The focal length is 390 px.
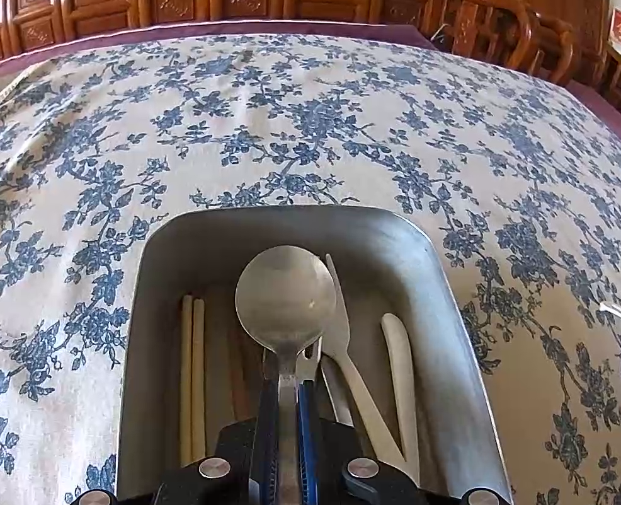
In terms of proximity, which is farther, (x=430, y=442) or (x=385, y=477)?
(x=430, y=442)

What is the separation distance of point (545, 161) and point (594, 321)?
213 millimetres

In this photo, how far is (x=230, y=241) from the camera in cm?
17.5

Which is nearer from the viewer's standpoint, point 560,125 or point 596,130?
point 560,125

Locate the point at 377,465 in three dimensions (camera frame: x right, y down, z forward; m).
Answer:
(0.015, 0.046, 0.075)

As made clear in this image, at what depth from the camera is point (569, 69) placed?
65.4 cm

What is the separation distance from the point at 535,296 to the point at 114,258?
26.7 cm

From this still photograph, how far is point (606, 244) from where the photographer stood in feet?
0.919

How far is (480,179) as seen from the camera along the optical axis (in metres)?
0.306

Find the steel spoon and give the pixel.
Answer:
[286,302]

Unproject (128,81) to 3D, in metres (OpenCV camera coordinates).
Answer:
(-0.209, -0.209, 0.391)

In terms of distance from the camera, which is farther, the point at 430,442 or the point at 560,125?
the point at 560,125

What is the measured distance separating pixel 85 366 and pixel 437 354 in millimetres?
166

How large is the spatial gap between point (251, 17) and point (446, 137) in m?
0.968

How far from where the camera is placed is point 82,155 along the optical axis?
0.280m

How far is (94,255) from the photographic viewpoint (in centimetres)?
20.9

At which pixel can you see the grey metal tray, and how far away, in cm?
(157, 309), 15.1 cm

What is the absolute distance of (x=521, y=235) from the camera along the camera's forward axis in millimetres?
266

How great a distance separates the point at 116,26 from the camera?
962mm
